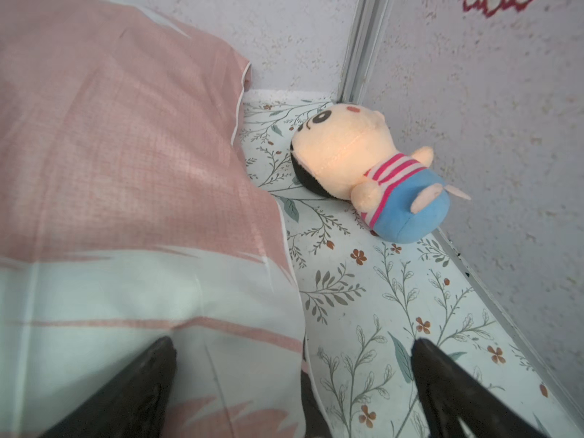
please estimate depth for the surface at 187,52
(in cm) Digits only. 27
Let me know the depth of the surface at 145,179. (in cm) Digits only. 13
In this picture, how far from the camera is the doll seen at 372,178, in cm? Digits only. 24
